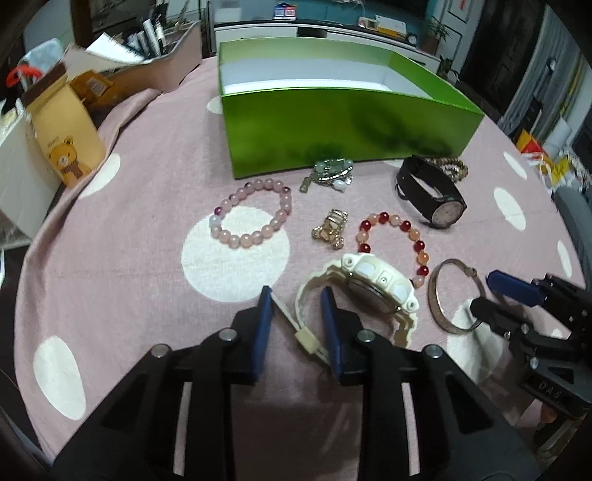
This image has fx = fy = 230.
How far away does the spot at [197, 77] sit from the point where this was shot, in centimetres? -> 29.4 centimetres
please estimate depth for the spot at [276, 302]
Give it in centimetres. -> 12.2 centimetres
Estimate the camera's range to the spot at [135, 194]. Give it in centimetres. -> 16.0 centimetres
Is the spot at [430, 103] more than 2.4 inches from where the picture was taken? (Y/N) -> Y
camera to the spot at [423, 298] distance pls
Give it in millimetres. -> 134 millimetres
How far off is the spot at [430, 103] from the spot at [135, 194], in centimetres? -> 26.7 centimetres
